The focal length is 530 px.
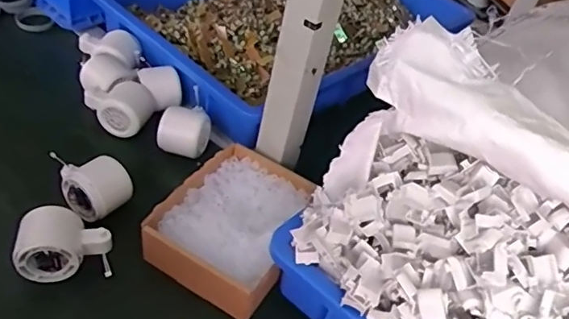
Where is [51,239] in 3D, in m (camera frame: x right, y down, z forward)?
(-0.211, 0.073, 0.479)

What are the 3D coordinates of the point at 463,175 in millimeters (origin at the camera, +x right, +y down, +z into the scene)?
(160, 14, 479)

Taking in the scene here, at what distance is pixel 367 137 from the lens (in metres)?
0.498

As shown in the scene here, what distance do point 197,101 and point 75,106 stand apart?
15.3 cm

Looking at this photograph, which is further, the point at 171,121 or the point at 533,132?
the point at 171,121

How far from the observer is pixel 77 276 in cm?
51.4

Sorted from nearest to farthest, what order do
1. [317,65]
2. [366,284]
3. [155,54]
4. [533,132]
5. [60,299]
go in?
1. [533,132]
2. [366,284]
3. [60,299]
4. [317,65]
5. [155,54]

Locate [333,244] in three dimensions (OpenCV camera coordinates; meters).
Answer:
(0.043, 0.076, 0.472)

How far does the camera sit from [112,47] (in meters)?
0.721

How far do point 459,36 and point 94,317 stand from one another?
16.49 inches

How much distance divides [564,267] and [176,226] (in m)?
0.350

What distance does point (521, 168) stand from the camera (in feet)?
1.308

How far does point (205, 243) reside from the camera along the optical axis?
522 millimetres

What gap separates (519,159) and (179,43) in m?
0.516

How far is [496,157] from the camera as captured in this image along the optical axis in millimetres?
412

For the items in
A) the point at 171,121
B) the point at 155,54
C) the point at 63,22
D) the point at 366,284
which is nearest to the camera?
the point at 366,284

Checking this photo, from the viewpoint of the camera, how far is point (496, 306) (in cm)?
40.5

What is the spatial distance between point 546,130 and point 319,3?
22.5cm

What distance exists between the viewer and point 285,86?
561 millimetres

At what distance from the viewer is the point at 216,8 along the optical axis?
883 millimetres

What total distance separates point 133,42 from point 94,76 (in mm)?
81

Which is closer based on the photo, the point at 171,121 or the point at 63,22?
the point at 171,121

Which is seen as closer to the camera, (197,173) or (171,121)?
(197,173)
